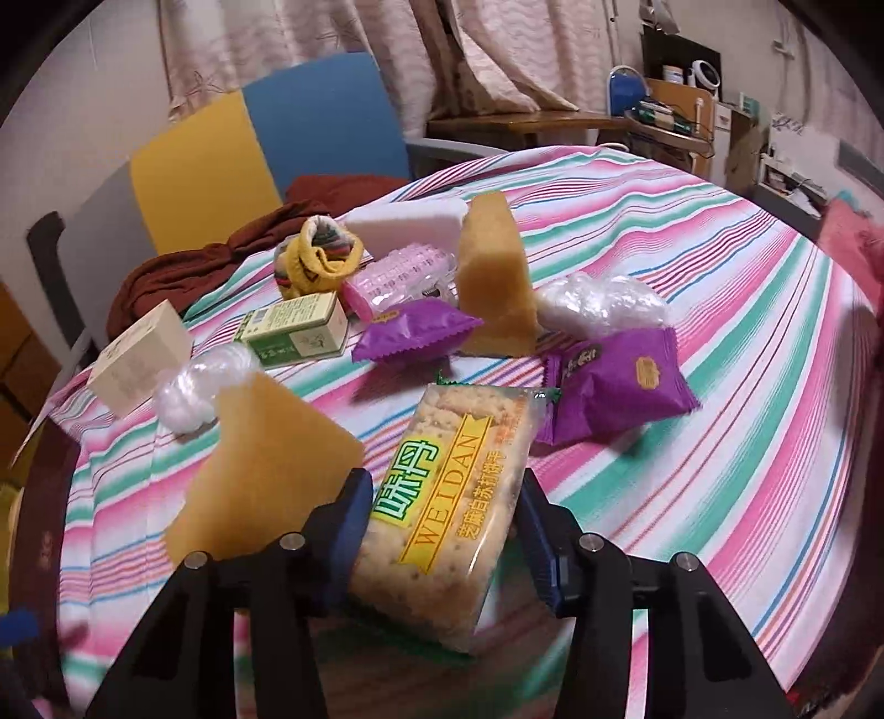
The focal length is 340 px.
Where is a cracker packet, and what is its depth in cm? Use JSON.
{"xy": [446, 498], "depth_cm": 10.3}
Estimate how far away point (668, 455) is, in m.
0.117
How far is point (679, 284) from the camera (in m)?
0.189
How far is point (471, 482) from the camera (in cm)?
10.4
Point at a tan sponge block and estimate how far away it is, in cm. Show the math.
Pixel: (492, 280)
Opposite edges: (455, 278), (528, 272)
Size in the image = sqrt((528 - 455)^2 + (278 - 272)^2) = 73 px
Actual size: about 3.2 cm
Distance = focal length * actual size / size in the image = 340 * 3.2 / 73 = 14.9 cm
